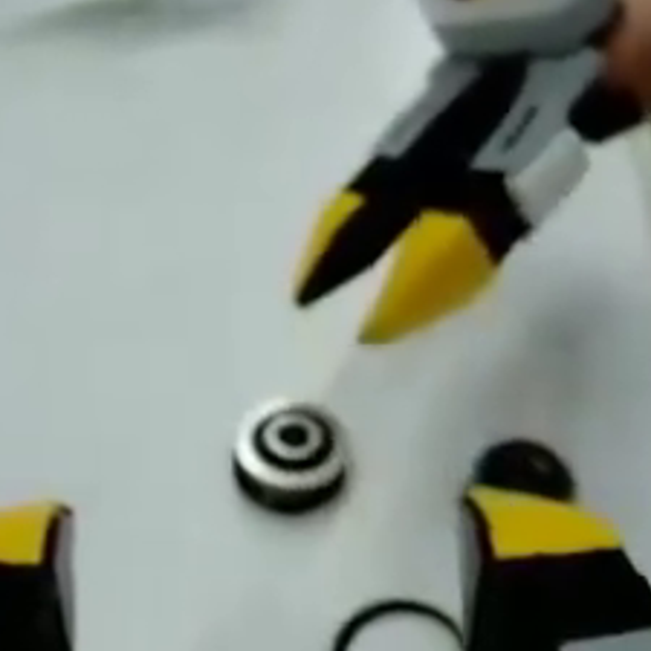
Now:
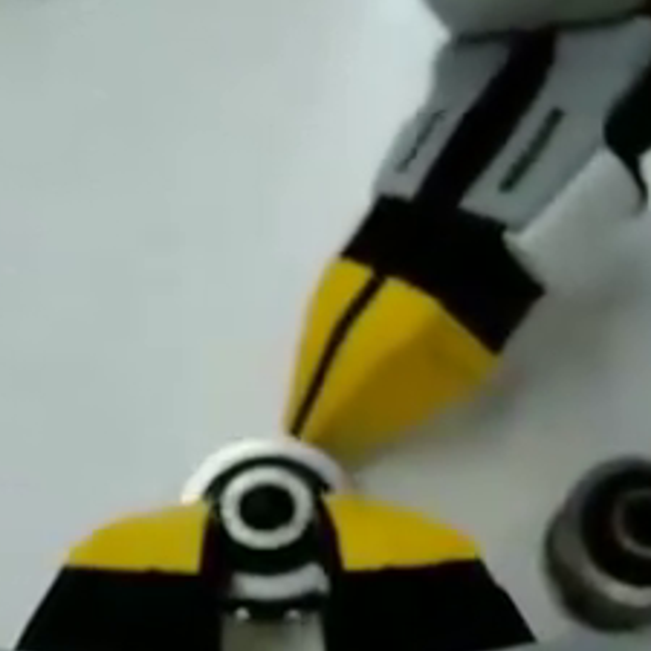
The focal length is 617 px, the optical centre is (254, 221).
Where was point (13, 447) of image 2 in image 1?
[120, 395]
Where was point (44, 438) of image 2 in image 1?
[143, 391]
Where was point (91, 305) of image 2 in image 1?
[175, 310]
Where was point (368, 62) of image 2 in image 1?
hidden
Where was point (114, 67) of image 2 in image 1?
[187, 132]
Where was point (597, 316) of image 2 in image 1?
[529, 354]
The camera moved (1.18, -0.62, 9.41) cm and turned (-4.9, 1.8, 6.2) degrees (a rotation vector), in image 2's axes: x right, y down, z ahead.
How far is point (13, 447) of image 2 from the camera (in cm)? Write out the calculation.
Same point in image 1: (120, 395)
Lens distortion: too large to triangulate
Estimated depth ≈ 15.8 cm
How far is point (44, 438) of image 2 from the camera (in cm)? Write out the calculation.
Same point in image 1: (143, 391)
Lens distortion: too large to triangulate
Estimated depth ≈ 16.1 cm
